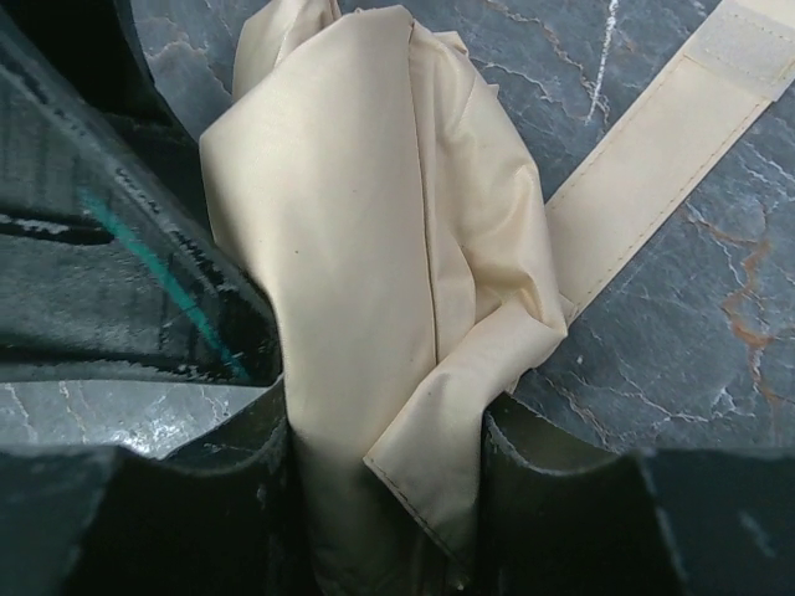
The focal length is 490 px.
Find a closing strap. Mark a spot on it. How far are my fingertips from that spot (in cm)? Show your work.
Where the fingertips would meet: at (388, 357), depth ≈ 14.9 cm
Closing strap: at (657, 149), depth ≈ 14.8 cm
Ahead = object depth - fingertip depth = 14.8 - 14.9 = -0.1 cm
Right of the fingertips ≈ 8.2 cm
Down from the fingertips ≈ -6.4 cm
Total distance = √(ahead² + right² + down²) = √((-0.1)² + 8.2² + (-6.4)²) = 10.4 cm
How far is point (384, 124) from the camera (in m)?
0.101
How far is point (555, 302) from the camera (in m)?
0.118
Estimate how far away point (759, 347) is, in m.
0.133
